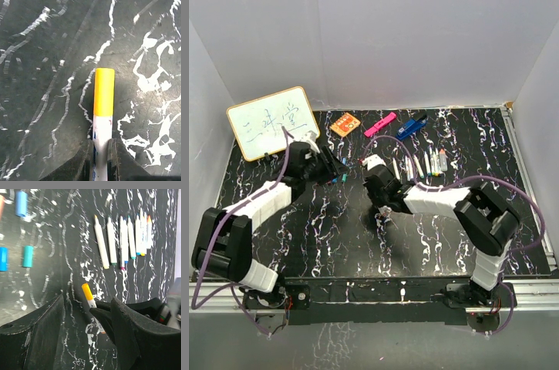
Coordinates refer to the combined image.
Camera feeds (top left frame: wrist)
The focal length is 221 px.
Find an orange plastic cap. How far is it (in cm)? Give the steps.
Position in the image: (104, 98)
Opposite edges: (103, 116), (105, 68)
Size in the image = √((105 − 103)² + (116 − 68)²) = 48 px
Real size ≈ 3.0 cm
Distance = focal length × real size / size in the image = 221 × 3.0 / 48 = 13.8 cm
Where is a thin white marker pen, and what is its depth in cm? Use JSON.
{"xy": [101, 128], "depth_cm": 13.9}
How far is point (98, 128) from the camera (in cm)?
14.0
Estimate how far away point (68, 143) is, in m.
0.170
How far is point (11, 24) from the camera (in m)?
0.159
